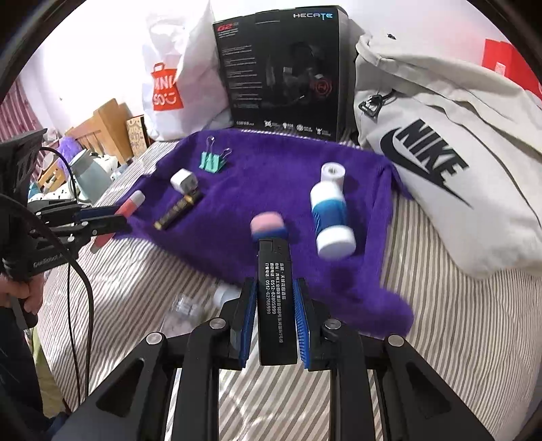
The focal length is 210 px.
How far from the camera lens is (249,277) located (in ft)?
0.382

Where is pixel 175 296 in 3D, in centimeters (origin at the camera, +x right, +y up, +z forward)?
(-10.7, -7.0, 19.7)

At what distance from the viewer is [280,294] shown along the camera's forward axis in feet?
0.374

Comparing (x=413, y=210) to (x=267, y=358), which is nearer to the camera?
(x=267, y=358)

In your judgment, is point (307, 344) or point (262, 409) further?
point (262, 409)

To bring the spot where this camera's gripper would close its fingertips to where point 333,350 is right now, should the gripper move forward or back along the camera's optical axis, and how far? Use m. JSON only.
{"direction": "back", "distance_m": 0.064}

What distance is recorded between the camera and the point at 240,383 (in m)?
0.142

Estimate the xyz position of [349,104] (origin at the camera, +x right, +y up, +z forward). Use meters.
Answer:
(0.121, 0.209, 0.283)

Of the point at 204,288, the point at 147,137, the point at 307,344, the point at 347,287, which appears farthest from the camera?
the point at 147,137

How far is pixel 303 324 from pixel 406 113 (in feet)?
0.826

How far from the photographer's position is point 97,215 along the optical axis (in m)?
0.160

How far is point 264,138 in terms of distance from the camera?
29.3 cm

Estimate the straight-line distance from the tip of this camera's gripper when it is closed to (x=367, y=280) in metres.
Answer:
0.075

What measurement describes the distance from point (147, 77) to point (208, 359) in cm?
49.4

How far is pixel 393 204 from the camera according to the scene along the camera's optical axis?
0.236 metres

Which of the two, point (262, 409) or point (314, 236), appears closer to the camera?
point (262, 409)

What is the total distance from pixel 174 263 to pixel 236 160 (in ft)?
0.600

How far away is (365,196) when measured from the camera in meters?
0.237

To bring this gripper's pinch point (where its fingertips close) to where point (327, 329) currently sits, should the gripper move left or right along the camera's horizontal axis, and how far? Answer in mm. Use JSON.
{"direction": "right", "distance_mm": 19}

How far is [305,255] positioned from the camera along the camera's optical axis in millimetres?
204

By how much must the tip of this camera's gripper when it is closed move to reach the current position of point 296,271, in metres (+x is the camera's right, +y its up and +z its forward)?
(0.018, -0.002, 0.066)

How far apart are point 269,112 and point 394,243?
0.293 metres

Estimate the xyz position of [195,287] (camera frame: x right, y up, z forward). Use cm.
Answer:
(-8.4, -5.9, 20.1)

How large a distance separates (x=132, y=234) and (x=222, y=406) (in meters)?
0.250

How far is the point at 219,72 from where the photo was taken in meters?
0.290

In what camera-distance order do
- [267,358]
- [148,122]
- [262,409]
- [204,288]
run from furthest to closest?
1. [148,122]
2. [204,288]
3. [262,409]
4. [267,358]

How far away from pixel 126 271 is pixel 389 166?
36.2cm
